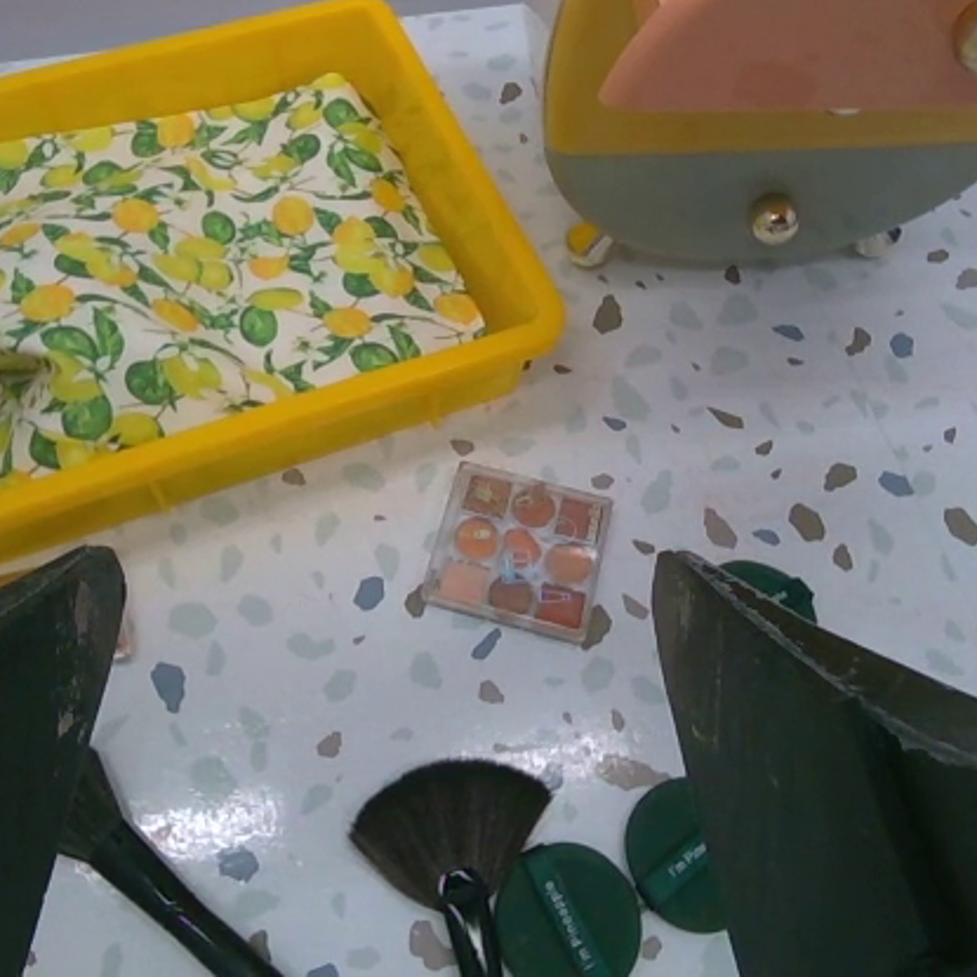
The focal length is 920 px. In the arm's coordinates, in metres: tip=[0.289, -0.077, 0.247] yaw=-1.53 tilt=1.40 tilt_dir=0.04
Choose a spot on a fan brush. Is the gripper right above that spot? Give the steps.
Fan brush: at (453, 825)
Spot straight below the gripper: (410, 807)
Error right in the image ≈ 0.016 m
Error up in the image ≈ -0.007 m
Image right, in the arm's axes = (cos(yaw), sin(yaw)) = (cos(-1.53), sin(-1.53)) = (0.041, -0.999)
Image up, in the arm's axes = (-sin(yaw), cos(yaw)) = (0.999, 0.041)
Move = error right × image right + error up × image up = 0.016 × (0.041, -0.999) + (-0.007) × (0.999, 0.041) = (-0.006, -0.016) m
Target = tip + move = (0.289, -0.077) + (-0.006, -0.016) = (0.283, -0.093) m
Distance to move = √((-0.006)² + (-0.016)²) = 0.017 m
Lined up (within 0.02 m)? 0.017 < 0.02, so yes
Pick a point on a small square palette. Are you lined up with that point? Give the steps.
Small square palette: at (521, 549)
Spot straight below the gripper: (410, 807)
Error right in the image ≈ 0.046 m
Error up in the image ≈ 0.102 m
Image right, in the arm's axes = (cos(yaw), sin(yaw)) = (cos(-1.53), sin(-1.53)) = (0.041, -0.999)
Image up, in the arm's axes = (-sin(yaw), cos(yaw)) = (0.999, 0.041)
Move = error right × image right + error up × image up = 0.046 × (0.041, -0.999) + 0.102 × (0.999, 0.041) = (0.104, -0.042) m
Target = tip + move = (0.289, -0.077) + (0.104, -0.042) = (0.393, -0.119) m
Distance to move = √(0.104² + (-0.042)²) = 0.112 m
Lined up (within 0.02 m)? 0.112 ≥ 0.02, so no
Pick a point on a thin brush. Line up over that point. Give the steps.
Thin brush: at (151, 895)
Spot straight below the gripper: (410, 807)
Error right in the image ≈ -0.091 m
Error up in the image ≈ -0.029 m
Image right, in the arm's axes = (cos(yaw), sin(yaw)) = (cos(-1.53), sin(-1.53)) = (0.041, -0.999)
Image up, in the arm's axes = (-sin(yaw), cos(yaw)) = (0.999, 0.041)
Move = error right × image right + error up × image up = -0.091 × (0.041, -0.999) + (-0.029) × (0.999, 0.041) = (-0.033, 0.090) m
Target = tip + move = (0.289, -0.077) + (-0.033, 0.090) = (0.256, 0.013) m
Distance to move = √((-0.033)² + 0.090²) = 0.096 m
Lined up before moving (within 0.02 m)? 0.096 ≥ 0.02, so no
